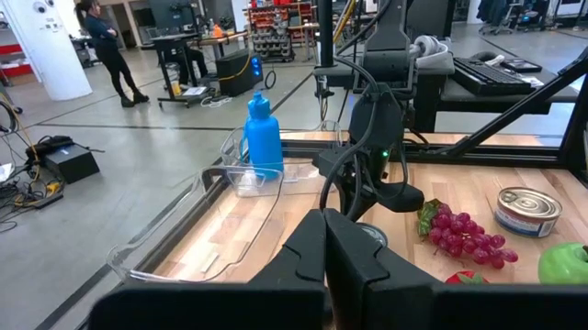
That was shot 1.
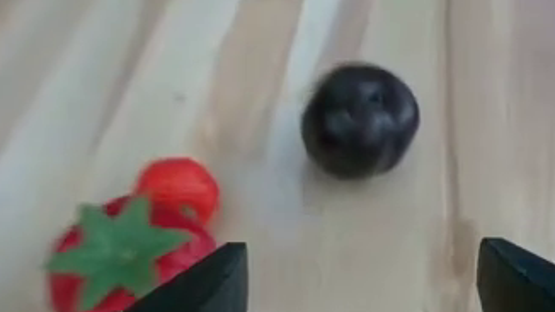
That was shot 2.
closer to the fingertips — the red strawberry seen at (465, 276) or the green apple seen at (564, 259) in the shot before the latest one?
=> the red strawberry
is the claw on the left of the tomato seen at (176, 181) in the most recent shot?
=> no
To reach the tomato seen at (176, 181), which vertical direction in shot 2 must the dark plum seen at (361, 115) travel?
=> down
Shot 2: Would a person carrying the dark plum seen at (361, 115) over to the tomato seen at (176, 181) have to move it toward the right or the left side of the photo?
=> left
